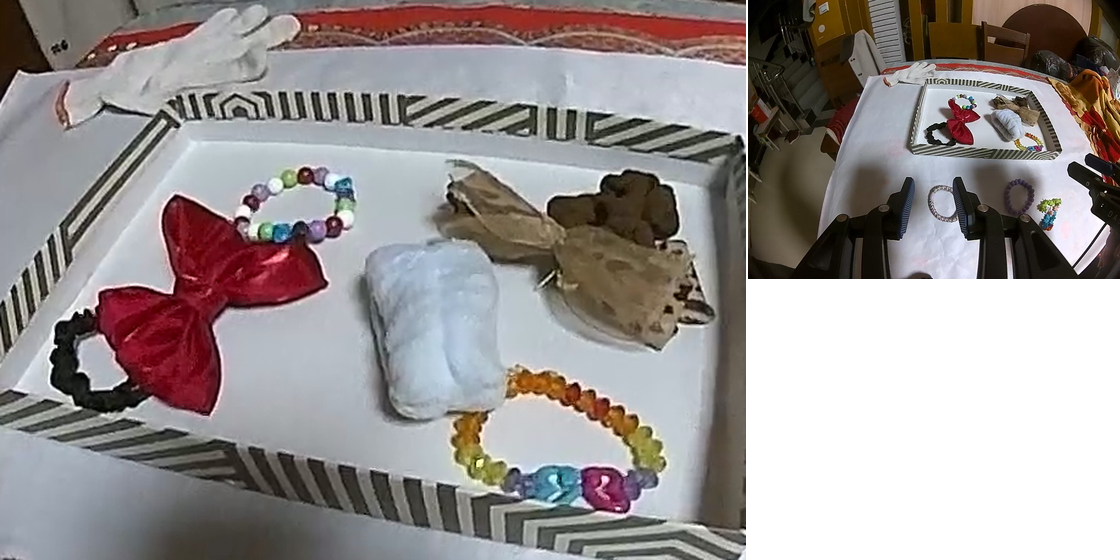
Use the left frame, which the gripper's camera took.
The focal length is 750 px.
Quick check: width of the pale blue fluffy scrunchie seen at (x=439, y=335)? Say it as you would aloud.

Forty-eight millimetres

Estimate depth: the brown fabric bow seen at (x=585, y=268). Say it as you would aloud.

Three hundred two millimetres

what is distance between the shallow striped tray seen at (x=364, y=489) and the black scrunchie seen at (x=85, y=366)
Say it as you would aloud.

One hundred sixty-eight millimetres

